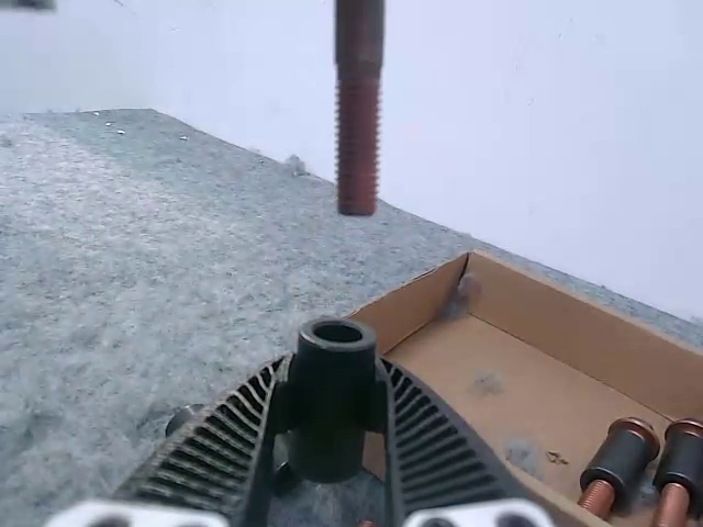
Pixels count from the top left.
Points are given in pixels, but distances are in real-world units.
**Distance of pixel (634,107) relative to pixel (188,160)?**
38.9cm.

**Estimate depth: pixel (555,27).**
36.1cm.

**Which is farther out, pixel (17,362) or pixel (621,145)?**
Pixel (621,145).

